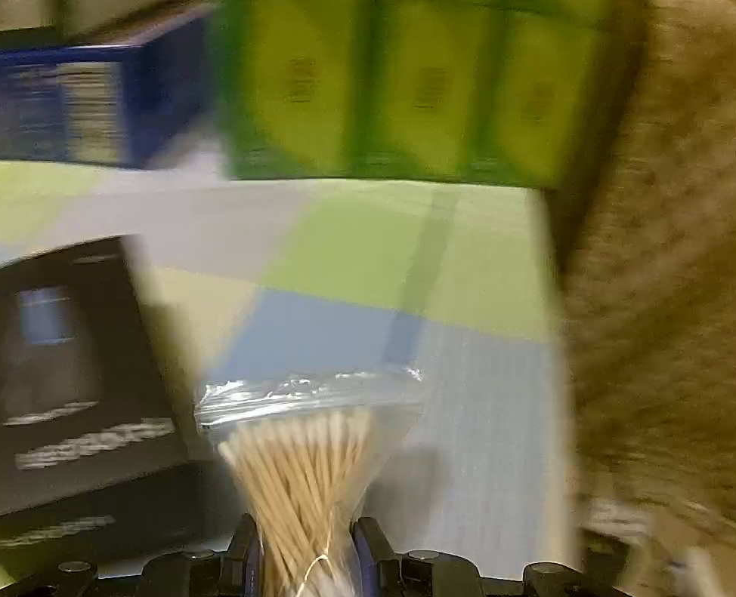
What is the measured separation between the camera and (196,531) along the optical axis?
17.0 centimetres

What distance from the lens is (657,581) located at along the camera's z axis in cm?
50.1

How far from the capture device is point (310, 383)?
0.164 m

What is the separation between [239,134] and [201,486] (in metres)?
0.249

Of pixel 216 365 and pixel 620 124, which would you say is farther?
pixel 620 124

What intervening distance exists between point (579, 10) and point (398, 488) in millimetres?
324

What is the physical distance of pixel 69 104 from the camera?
1.094 ft

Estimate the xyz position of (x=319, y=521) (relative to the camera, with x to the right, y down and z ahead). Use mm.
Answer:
(-11, 53, 128)

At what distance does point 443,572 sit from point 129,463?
0.103 m

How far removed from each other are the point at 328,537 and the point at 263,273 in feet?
0.617

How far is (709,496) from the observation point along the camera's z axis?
591mm

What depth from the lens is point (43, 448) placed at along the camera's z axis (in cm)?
14.6

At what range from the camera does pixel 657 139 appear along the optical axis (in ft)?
1.335

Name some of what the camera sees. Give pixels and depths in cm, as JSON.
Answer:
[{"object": "black box", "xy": [69, 393], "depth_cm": 16.3}]

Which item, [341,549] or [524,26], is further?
[524,26]

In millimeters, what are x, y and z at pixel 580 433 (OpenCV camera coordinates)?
(233, 138, 571)

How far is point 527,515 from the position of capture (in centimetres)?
20.3

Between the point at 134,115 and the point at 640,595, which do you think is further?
the point at 640,595
